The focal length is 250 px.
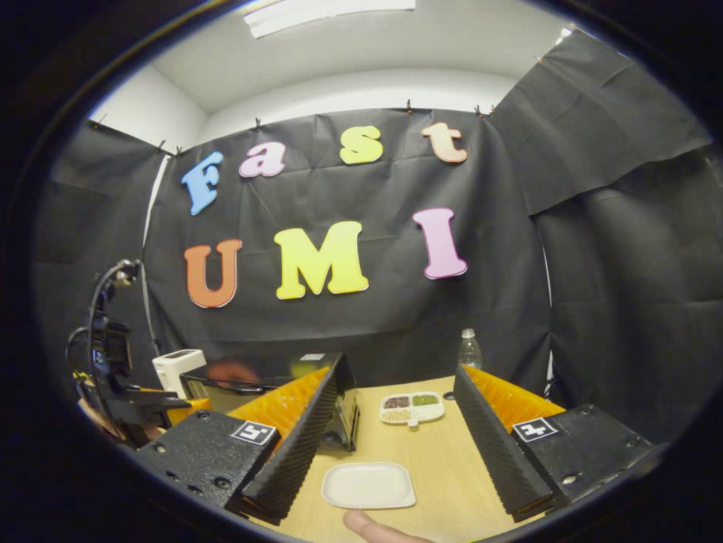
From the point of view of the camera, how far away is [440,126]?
93.6 cm

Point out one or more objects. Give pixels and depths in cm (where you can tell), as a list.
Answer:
- empty white plate [367, 485]
- oven [262, 377]
- white sectioned dish [411, 407]: 52.4 cm

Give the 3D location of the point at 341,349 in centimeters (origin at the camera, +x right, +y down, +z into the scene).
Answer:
(-7.7, 31.7, 83.1)

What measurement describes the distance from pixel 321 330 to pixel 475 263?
64.6 centimetres

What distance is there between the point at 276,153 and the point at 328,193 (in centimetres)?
37.5

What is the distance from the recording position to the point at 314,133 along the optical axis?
96.2cm

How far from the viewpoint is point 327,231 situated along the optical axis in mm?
905

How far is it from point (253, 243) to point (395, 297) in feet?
1.976

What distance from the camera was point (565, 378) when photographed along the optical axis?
0.625 m

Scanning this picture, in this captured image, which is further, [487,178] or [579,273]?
[487,178]

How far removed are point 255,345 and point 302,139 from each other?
1.027 m

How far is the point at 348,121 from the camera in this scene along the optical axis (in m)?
0.969

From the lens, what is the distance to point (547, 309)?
2.571 feet

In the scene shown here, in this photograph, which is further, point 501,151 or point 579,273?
point 501,151

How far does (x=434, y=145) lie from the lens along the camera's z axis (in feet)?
3.012

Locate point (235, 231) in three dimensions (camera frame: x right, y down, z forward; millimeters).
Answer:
(-529, -189, 895)

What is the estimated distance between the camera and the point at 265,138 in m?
0.956
